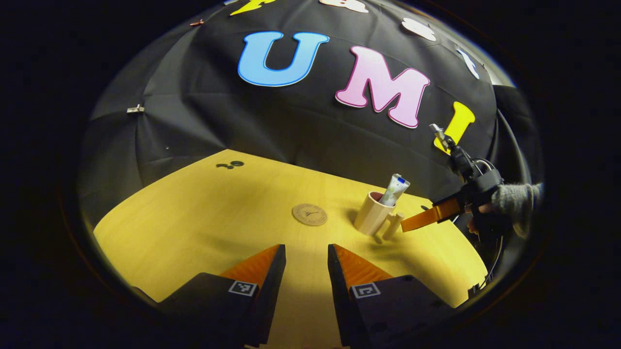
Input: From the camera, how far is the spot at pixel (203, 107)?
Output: 48.8 cm
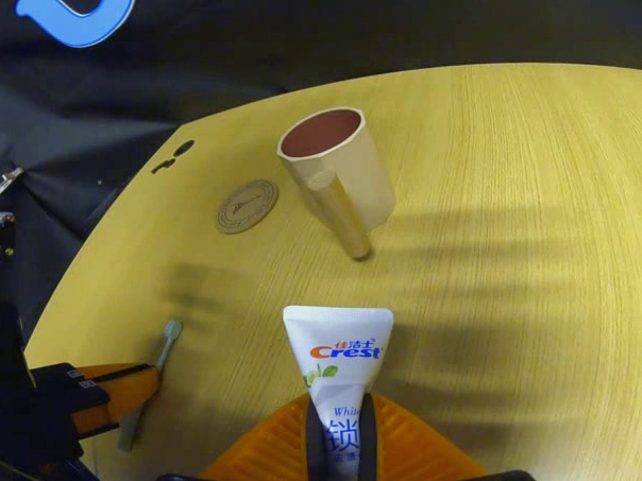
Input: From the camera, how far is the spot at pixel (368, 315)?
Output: 16.4 cm
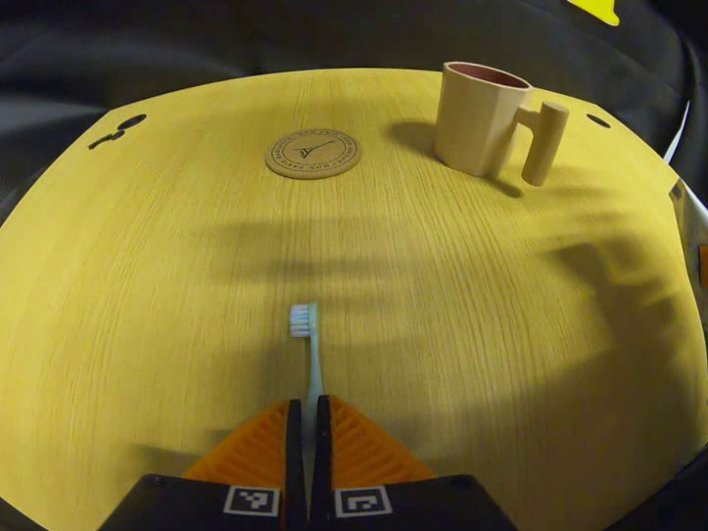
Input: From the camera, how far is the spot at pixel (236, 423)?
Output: 14.0 cm
